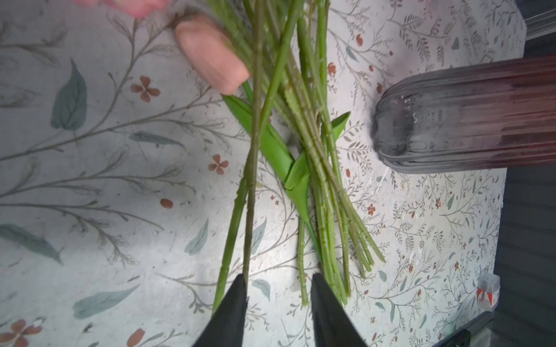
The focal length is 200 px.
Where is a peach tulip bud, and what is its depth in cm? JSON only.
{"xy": [203, 41], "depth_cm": 11.2}
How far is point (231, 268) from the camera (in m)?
0.157
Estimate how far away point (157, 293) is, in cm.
13.2
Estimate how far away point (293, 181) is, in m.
0.159
